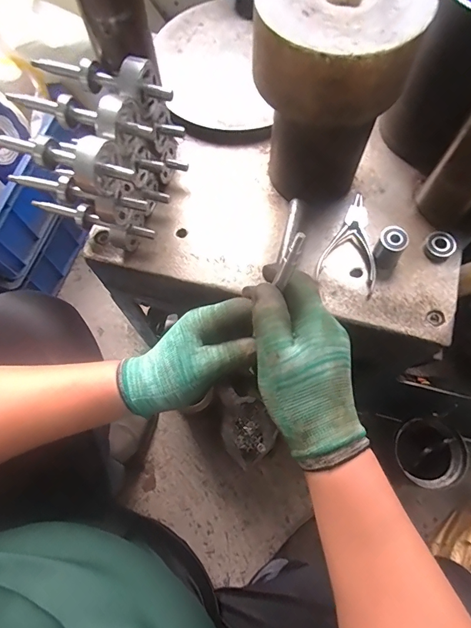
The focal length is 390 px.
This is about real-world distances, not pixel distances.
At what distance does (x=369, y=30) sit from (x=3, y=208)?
68.5 centimetres

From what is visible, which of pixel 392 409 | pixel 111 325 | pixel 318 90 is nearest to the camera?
pixel 318 90

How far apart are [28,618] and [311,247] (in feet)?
1.45

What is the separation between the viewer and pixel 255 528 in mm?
774

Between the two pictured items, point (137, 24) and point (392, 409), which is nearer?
point (137, 24)

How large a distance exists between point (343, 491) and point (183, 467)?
0.60 metres

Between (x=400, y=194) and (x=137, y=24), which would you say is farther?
(x=400, y=194)

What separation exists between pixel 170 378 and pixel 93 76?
329 millimetres

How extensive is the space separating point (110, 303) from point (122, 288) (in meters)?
0.40

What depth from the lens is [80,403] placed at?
1.188 ft

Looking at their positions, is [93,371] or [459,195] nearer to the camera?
[93,371]

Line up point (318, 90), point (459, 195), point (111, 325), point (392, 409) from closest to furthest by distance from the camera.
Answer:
point (318, 90), point (459, 195), point (392, 409), point (111, 325)

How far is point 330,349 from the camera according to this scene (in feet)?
0.94

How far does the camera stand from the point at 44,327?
1.618ft

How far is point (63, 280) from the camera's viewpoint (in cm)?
96.4

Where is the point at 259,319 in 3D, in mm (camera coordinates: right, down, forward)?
(18, 5, 294)

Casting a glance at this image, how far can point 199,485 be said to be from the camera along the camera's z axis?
802mm

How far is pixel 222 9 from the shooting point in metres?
0.62

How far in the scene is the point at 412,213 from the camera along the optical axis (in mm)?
514

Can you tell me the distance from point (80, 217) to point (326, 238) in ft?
1.00

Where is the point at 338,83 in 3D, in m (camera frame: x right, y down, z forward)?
(0.084, -0.189, 0.329)

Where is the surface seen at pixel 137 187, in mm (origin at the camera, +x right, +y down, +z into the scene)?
(-113, -145, 454)

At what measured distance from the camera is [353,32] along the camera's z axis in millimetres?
316
